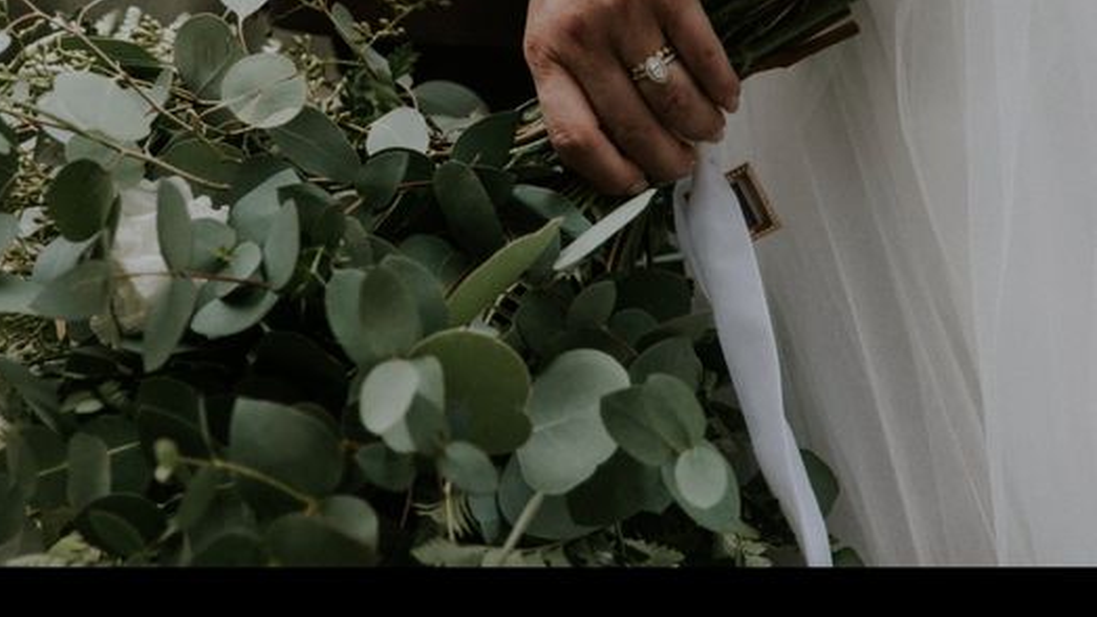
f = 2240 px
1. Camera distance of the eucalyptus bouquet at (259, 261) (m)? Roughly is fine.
Looks like 0.87 m.
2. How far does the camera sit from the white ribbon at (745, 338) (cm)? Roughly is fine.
Approximately 96 cm.
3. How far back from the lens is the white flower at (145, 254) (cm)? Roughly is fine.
It's 88 cm away.
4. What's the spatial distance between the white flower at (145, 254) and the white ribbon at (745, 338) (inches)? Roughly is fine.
10 in or so.
